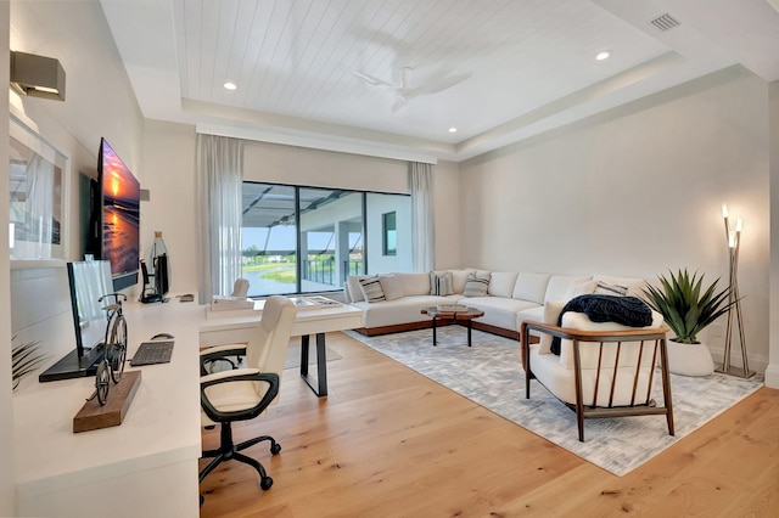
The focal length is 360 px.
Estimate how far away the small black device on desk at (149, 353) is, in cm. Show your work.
Endpoints: (130, 359), (172, 355)
Real span ≈ 19.4 cm
Span in pixels = √((172 − 130)² + (359 − 355)²) = 42 px
Distance = focal length × real span ÷ span in pixels = 360 × 19.4 ÷ 42 = 166.3 cm
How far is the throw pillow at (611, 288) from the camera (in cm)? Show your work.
Endpoints: (594, 286), (628, 290)
Real span ≈ 37.9 cm
Span in pixels = √((628 − 594)² + (290 − 286)²) = 34 px
Distance = focal length × real span ÷ span in pixels = 360 × 37.9 ÷ 34 = 401.3 cm
